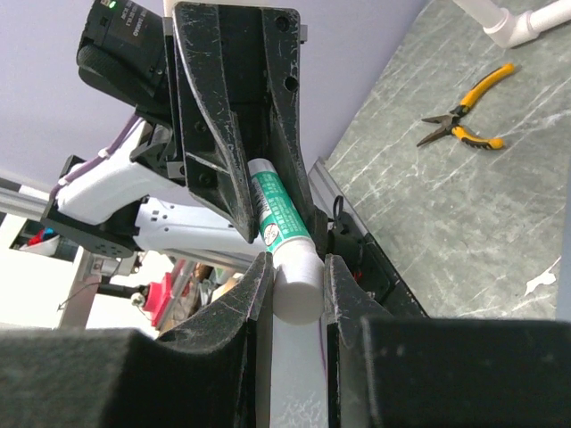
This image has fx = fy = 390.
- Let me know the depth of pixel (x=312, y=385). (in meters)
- 0.612 m
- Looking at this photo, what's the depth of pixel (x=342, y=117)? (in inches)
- 31.3 in
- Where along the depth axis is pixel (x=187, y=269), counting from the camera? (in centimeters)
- 138.5 cm
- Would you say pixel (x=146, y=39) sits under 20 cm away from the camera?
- no
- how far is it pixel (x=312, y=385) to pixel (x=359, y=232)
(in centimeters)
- 25.6 cm
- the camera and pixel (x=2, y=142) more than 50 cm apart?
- yes
